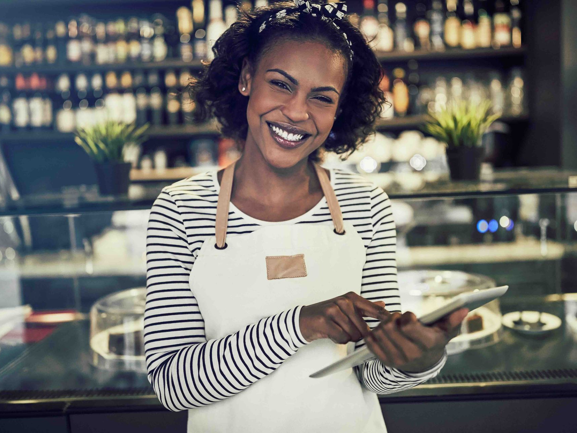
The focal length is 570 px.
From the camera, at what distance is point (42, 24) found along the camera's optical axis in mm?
3493

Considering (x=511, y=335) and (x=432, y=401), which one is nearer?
(x=432, y=401)

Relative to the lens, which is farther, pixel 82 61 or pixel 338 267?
pixel 82 61

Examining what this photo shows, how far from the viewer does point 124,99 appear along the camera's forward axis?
347 centimetres

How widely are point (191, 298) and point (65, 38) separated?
3006 millimetres

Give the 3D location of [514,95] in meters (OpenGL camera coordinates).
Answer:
(1.34, 0.71, -3.32)

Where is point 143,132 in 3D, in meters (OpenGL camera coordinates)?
(-0.86, 0.50, -3.40)

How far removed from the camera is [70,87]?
139 inches

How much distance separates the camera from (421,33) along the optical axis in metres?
3.32

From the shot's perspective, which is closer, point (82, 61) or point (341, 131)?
point (341, 131)

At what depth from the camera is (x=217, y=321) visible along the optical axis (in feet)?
3.24

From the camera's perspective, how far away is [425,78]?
3.54m

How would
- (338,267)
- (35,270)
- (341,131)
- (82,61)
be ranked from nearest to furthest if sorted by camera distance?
(338,267) → (341,131) → (35,270) → (82,61)

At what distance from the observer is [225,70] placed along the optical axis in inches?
45.4

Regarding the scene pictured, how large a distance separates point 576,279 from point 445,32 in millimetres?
2163

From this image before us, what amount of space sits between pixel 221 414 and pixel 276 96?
563mm

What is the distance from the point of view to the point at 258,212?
1.06m

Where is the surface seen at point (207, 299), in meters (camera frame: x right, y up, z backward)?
(-0.14, -0.14, -0.98)

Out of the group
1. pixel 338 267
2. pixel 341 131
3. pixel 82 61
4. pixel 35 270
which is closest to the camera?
pixel 338 267

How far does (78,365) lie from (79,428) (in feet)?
0.62

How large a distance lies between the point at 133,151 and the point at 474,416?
2413 millimetres

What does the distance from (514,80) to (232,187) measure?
108 inches

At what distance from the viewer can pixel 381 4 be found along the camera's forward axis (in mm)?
3367
